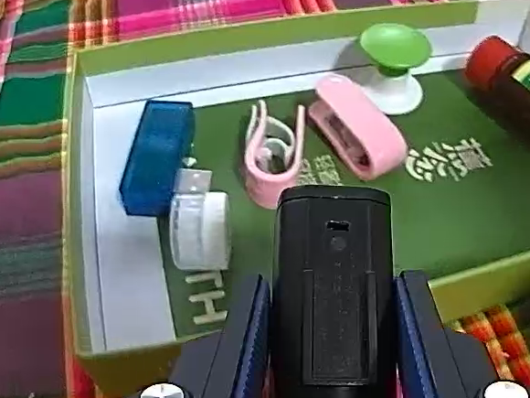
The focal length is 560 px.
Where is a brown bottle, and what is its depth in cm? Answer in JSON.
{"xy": [524, 90], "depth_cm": 24.3}
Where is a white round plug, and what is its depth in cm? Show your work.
Location: (200, 227)
Edge pixels: (168, 220), (228, 218)
Size in pixels = sqrt((228 - 168)**2 + (220 - 218)**2) = 60 px
Actual size ~ 2.0 cm
Distance from the camera = focal length * actual size / size in pixels = 560 * 2.0 / 60 = 18.7 cm
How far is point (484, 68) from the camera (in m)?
0.258
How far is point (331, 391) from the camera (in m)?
0.101
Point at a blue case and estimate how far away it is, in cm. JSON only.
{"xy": [156, 155], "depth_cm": 21.4}
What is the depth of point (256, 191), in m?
0.216
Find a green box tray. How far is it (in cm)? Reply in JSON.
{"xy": [511, 263], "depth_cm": 16.9}
